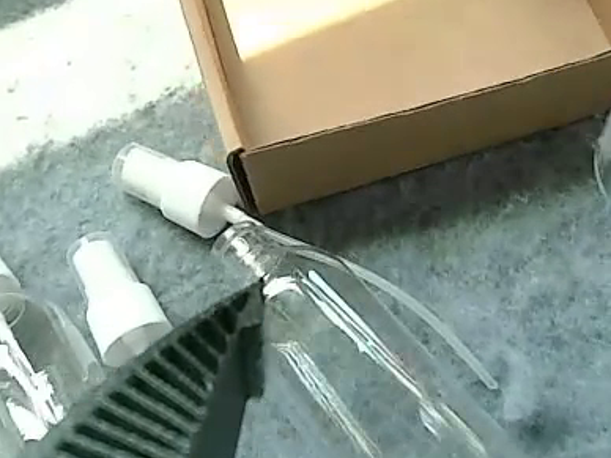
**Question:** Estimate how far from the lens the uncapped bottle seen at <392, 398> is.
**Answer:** Roughly 0.217 m

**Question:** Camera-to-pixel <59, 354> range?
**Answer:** Roughly 0.234 m

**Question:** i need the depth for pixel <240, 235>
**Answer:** Roughly 0.232 m

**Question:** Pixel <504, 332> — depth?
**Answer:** Roughly 0.222 m

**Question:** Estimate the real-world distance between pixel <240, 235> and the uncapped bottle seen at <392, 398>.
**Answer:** Roughly 0.070 m

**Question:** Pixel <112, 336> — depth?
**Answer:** Roughly 0.215 m

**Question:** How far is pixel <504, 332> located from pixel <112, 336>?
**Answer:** Roughly 0.120 m

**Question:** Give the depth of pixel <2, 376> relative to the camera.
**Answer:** Roughly 0.233 m

